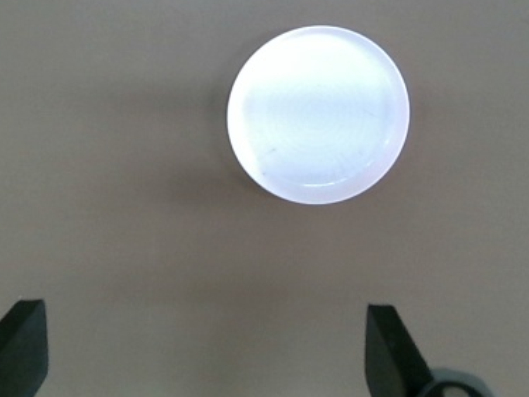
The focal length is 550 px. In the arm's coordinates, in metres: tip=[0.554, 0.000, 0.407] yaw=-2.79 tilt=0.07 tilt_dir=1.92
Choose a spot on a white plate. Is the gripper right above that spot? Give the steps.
White plate: pixel (320, 99)
Going straight down, the gripper lands at: (232, 106)
Gap right in the image ≈ 0.090 m
Gap up in the image ≈ 0.005 m
Image right, in the arm's axes = (cos(yaw), sin(yaw)) = (cos(-2.79), sin(-2.79)) = (-0.939, -0.344)
Image up, in the arm's axes = (-sin(yaw), cos(yaw)) = (0.344, -0.939)
Move = gap right × image right + gap up × image up = 0.090 × (-0.939, -0.344) + 0.005 × (0.344, -0.939) = (-0.083, -0.036) m
Goal = tip + move = (0.554, 0.000) + (-0.083, -0.036) = (0.471, -0.036) m
Distance to move = √((-0.083)² + (-0.036)²) = 0.090 m
Lined up (within 0.02 m)? 0.090 ≥ 0.02, so no
